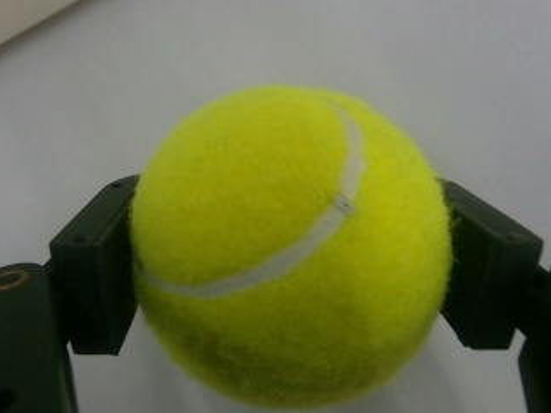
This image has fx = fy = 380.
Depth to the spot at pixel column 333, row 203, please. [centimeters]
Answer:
The camera is 6.7 centimeters from the spot at pixel column 333, row 203.
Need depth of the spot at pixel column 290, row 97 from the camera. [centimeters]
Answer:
It's 7.7 centimeters away.
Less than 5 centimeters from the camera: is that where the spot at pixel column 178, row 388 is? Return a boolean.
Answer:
False
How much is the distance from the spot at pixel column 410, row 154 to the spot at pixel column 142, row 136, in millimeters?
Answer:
Somewhere around 96 millimeters.
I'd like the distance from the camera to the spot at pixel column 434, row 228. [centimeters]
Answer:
Around 7.5 centimeters.
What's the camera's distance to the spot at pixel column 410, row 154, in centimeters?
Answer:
Somewhere near 7.9 centimeters.
